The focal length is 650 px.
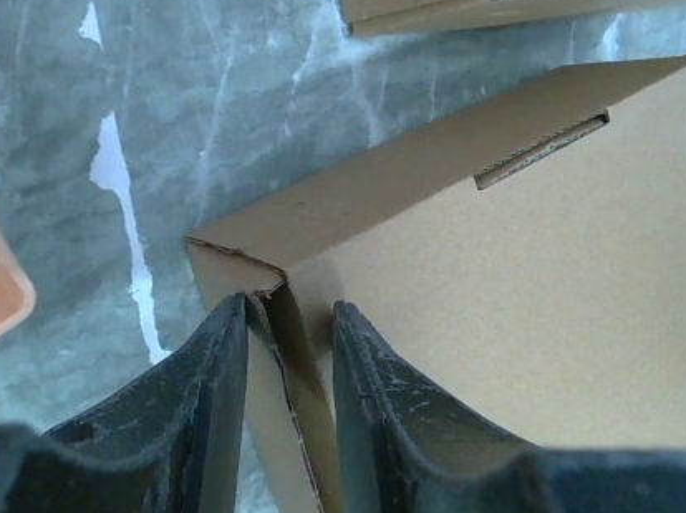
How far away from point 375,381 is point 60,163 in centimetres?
11.2

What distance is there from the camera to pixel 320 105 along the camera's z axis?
0.212 metres

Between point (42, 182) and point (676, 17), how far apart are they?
30.8 cm

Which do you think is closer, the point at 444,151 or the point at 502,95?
the point at 444,151

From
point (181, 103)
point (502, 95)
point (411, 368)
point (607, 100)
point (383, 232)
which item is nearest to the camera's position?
point (411, 368)

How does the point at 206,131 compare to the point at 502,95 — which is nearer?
the point at 206,131

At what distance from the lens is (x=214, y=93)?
18.9 centimetres

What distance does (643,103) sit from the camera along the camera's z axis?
21.1 centimetres

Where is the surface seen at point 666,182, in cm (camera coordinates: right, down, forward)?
(10.9, -2.5, 22.5)

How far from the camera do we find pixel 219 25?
18.7 centimetres

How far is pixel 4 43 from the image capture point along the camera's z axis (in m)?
0.154

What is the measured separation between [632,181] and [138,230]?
15.5 cm

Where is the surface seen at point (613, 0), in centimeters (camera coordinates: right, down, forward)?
(9.4, -8.9, 22.8)

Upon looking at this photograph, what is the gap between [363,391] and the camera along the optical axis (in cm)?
10.2

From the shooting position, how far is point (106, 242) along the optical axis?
0.583 ft

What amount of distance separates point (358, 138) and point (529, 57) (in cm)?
9.3

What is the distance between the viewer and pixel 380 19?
0.199 metres

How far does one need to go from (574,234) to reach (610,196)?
0.067 ft

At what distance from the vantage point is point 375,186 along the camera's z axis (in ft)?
0.607

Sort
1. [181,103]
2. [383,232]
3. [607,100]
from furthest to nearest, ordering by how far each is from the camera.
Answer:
1. [607,100]
2. [181,103]
3. [383,232]

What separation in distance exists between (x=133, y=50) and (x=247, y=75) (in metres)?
0.036

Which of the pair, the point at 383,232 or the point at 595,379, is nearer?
the point at 383,232

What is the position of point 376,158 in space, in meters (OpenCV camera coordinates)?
(0.011, -0.032, 0.214)
